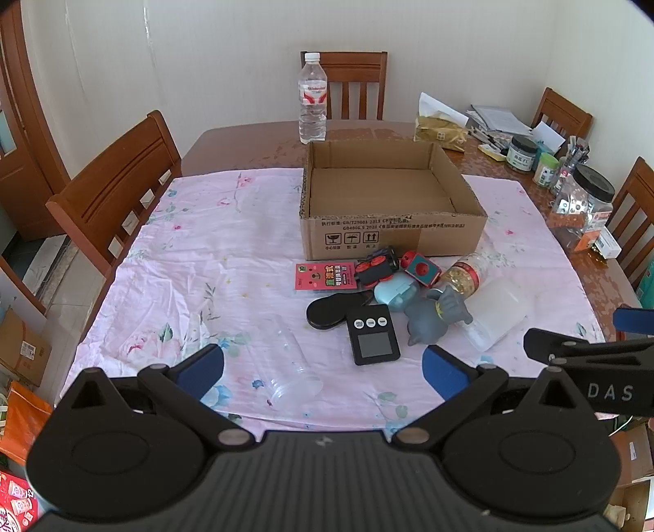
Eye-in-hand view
Is the separation between the surface at (120,254) and the camera under 33 cm? (yes/no)
Answer:
No.
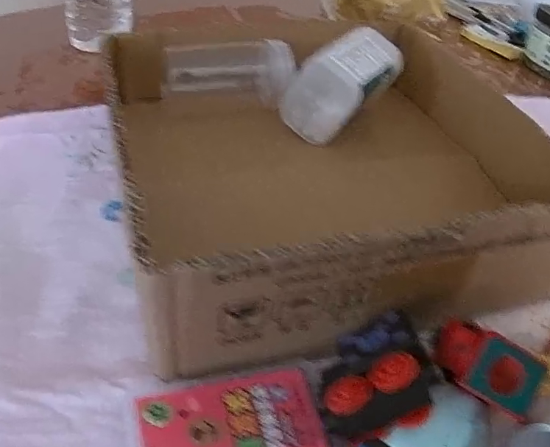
Is the separation between the surface at (135,446) and the camera under 9.8 cm? (yes/no)
Answer:
No.
